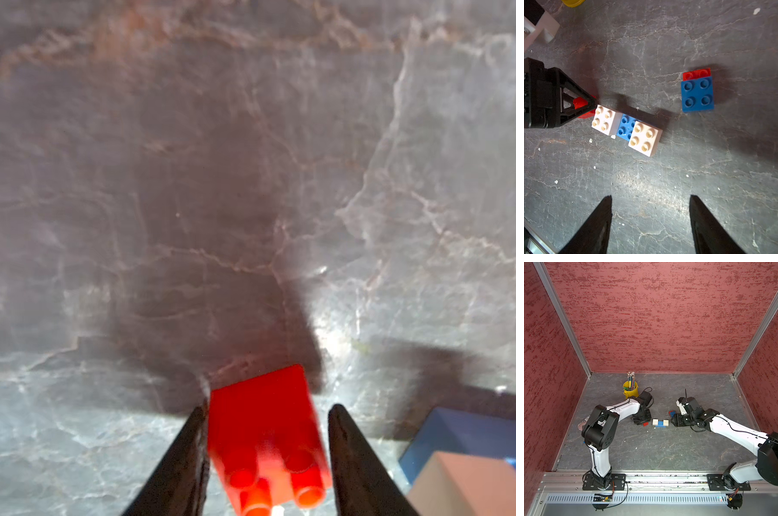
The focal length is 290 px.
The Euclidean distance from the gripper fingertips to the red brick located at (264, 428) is 0.5 inches.
